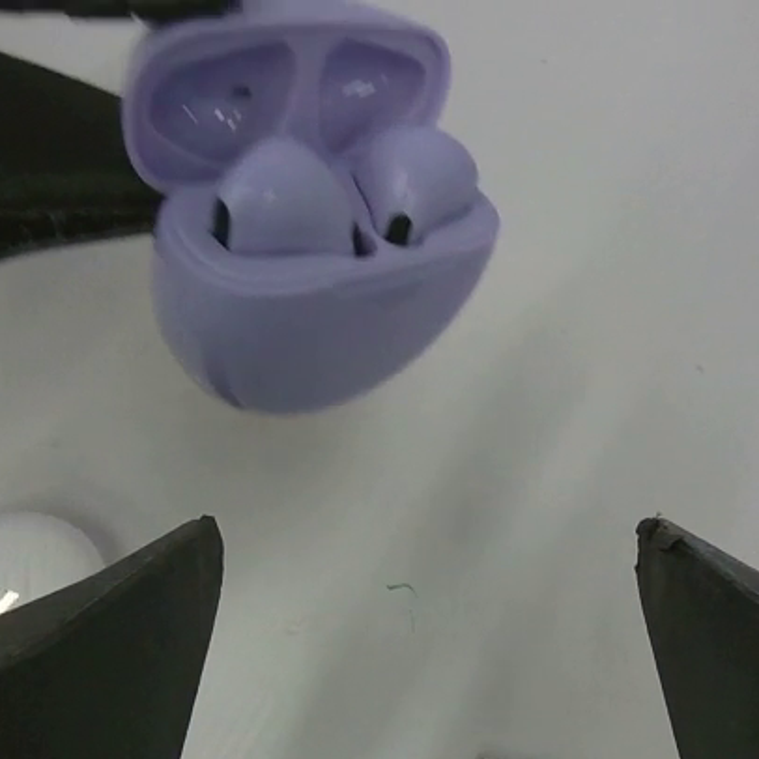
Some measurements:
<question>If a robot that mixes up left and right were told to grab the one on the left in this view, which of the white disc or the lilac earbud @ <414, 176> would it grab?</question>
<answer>the lilac earbud</answer>
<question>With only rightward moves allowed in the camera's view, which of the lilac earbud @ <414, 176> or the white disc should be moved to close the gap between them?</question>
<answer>the white disc</answer>
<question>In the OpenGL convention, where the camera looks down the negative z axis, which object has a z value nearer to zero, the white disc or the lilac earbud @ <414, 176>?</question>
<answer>the lilac earbud</answer>
